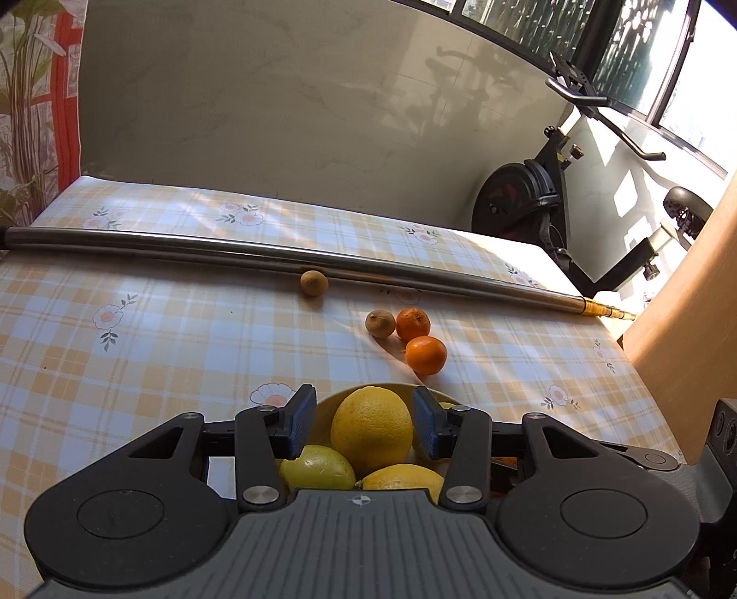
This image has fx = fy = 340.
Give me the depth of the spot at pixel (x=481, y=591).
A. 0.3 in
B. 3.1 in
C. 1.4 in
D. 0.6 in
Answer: C. 1.4 in
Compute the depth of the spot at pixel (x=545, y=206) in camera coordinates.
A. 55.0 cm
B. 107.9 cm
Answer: B. 107.9 cm
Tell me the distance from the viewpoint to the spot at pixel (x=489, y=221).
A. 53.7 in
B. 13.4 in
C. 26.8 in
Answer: A. 53.7 in
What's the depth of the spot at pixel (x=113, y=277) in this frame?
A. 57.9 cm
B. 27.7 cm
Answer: B. 27.7 cm
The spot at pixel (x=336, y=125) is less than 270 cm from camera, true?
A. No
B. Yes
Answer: B. Yes
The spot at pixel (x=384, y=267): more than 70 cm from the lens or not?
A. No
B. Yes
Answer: A. No
